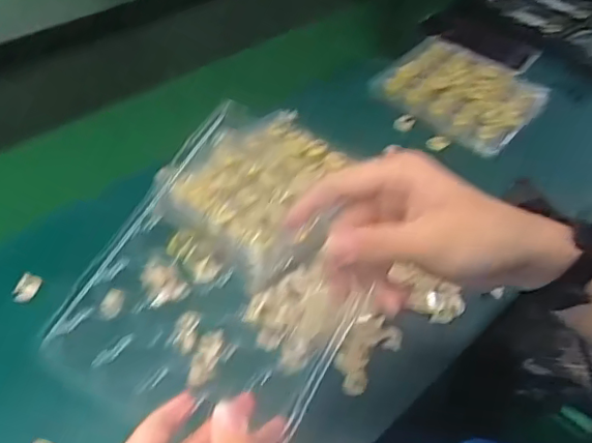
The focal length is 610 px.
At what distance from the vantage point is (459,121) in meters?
0.704

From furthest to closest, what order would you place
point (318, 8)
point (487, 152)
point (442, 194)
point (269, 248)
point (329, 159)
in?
1. point (318, 8)
2. point (487, 152)
3. point (329, 159)
4. point (269, 248)
5. point (442, 194)

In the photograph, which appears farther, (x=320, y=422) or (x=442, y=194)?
(x=320, y=422)

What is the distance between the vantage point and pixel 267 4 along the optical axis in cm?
105.1

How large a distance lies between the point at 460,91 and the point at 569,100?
0.147 m

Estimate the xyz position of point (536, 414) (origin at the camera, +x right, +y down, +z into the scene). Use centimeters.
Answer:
(25.4, 20.4, 64.9)

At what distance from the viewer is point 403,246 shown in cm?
38.4

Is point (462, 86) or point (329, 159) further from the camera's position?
point (462, 86)

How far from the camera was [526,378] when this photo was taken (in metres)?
0.658

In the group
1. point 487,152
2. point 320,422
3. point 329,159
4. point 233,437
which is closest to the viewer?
point 233,437

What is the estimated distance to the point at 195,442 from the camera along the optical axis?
1.090 ft

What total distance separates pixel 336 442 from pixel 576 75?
1.977ft

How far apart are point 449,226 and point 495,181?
332 mm

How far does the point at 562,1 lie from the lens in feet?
3.240

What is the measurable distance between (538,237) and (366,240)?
113 millimetres

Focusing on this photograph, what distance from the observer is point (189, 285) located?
1.742 feet

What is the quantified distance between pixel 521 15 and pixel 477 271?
0.677m

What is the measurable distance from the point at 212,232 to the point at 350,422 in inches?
7.80

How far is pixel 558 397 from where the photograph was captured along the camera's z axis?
0.654 meters

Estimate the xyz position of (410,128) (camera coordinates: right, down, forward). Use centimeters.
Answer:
(13.3, -10.7, 71.3)

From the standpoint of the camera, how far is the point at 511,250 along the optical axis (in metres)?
0.388

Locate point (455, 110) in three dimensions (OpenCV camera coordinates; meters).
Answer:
(0.185, -0.129, 0.711)

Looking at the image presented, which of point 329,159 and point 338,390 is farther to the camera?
point 329,159
